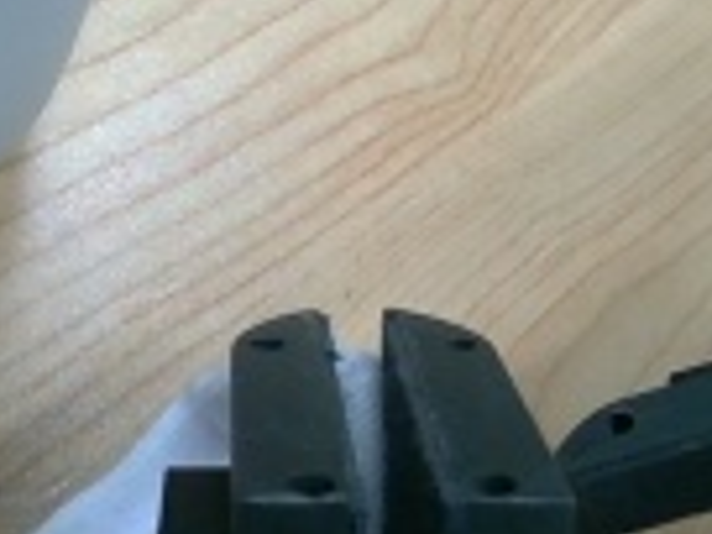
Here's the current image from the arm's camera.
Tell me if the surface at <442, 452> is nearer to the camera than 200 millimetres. yes
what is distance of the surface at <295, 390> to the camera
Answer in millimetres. 102 millimetres
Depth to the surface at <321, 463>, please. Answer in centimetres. 8.6 centimetres
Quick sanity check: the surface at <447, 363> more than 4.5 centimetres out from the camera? yes
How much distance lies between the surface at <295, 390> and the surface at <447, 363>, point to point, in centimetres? 1.7 centimetres
